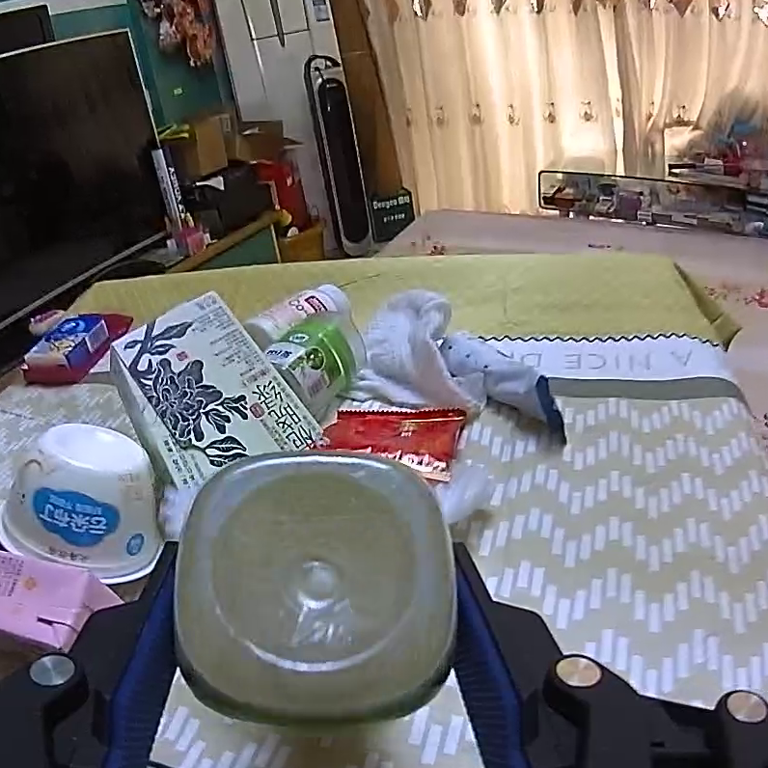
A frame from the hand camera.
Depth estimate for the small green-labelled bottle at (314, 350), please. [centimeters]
Approximately 37.8 cm.
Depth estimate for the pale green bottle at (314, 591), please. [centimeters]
Approximately 9.2 cm.
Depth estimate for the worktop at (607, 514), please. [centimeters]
Approximately 26.9 cm.
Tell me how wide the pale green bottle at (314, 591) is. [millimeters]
Best guess: 47 mm.
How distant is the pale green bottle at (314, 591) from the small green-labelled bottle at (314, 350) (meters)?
Around 0.293 m.
